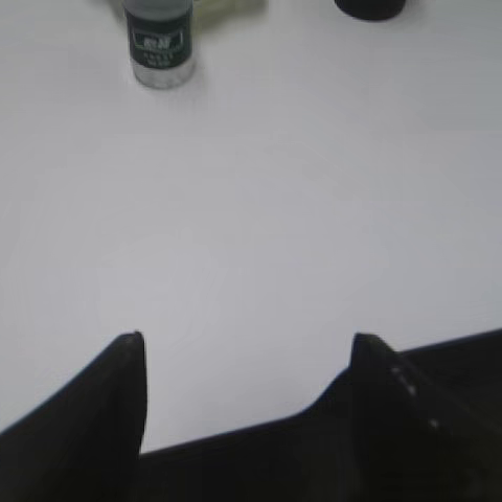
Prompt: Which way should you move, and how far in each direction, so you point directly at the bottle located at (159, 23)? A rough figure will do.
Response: 67 millimeters to the left and 81 millimeters up

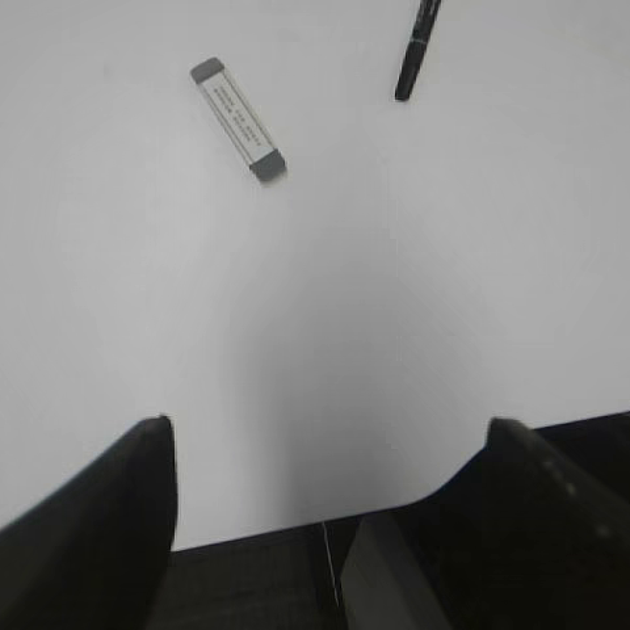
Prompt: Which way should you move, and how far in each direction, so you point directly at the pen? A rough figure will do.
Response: 40 millimeters to the right and 54 millimeters up

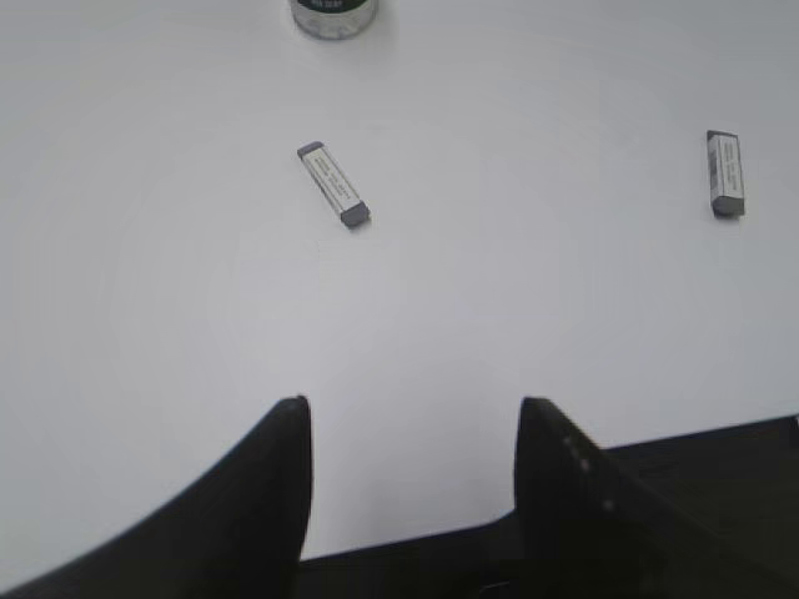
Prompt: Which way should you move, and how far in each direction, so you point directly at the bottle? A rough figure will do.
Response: 50 millimeters to the left and 85 millimeters up

